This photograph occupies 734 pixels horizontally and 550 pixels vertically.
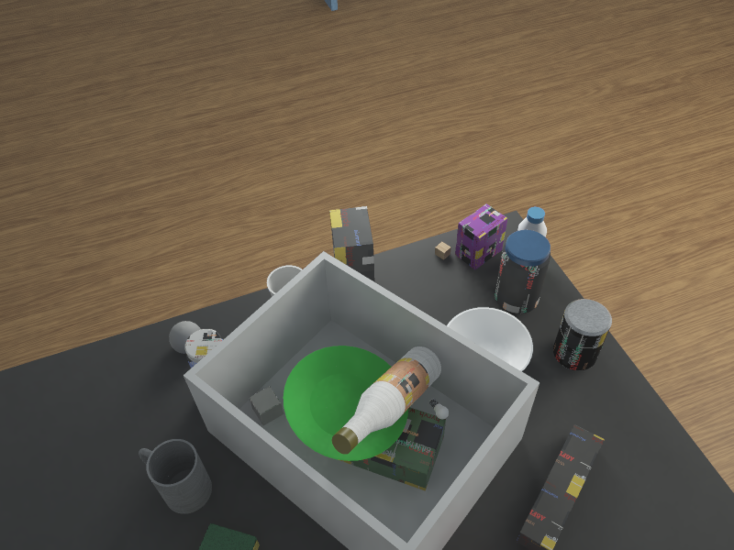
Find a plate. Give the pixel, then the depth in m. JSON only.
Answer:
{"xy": [335, 400], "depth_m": 1.024}

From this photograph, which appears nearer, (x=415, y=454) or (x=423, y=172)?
(x=415, y=454)

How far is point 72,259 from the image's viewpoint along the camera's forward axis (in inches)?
90.34

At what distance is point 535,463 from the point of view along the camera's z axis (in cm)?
103.8

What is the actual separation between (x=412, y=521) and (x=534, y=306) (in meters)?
0.446

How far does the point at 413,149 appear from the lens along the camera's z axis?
261.4 centimetres

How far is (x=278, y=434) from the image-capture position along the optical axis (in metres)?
1.079

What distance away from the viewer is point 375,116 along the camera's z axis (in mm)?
2755

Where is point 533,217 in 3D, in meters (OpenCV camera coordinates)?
(0.292, -0.101, 1.187)

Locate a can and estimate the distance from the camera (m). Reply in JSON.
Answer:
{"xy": [582, 334], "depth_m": 1.061}

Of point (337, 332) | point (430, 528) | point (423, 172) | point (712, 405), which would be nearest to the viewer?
point (430, 528)

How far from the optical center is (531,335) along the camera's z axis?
1.190m

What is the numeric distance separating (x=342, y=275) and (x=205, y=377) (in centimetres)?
26.7

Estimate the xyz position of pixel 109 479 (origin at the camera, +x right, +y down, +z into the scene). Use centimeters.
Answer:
(-39.6, 31.6, 104.1)

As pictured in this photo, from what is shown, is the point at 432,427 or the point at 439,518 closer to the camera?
the point at 439,518

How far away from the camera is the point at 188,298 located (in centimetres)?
217.2

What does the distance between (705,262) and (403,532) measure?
1.670 m

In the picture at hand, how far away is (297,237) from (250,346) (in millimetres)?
1310

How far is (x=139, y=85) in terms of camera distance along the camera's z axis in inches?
115.99
